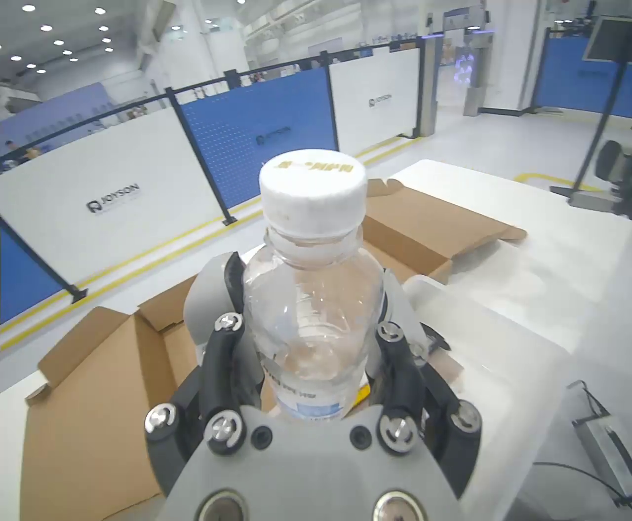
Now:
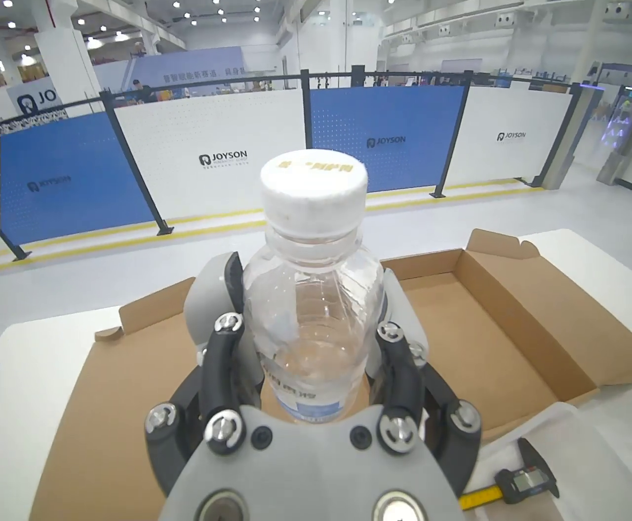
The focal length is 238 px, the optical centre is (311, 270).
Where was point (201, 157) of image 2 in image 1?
[89, 204]
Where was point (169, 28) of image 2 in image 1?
[15, 84]
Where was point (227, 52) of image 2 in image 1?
[87, 91]
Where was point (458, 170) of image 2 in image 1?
[348, 143]
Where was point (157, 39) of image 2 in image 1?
[6, 100]
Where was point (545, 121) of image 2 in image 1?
[406, 78]
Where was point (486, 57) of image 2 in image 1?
[345, 35]
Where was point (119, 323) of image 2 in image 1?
[44, 381]
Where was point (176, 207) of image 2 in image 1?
[85, 265]
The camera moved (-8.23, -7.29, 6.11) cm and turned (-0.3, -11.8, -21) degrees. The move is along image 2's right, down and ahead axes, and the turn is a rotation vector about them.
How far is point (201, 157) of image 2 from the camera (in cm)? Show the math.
Same point in image 1: (89, 204)
Lens distortion: too large to triangulate
Estimated depth ≈ 197.7 cm
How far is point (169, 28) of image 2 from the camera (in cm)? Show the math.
Same point in image 1: (15, 84)
Lens distortion: too large to triangulate
Estimated depth ≈ 263.7 cm
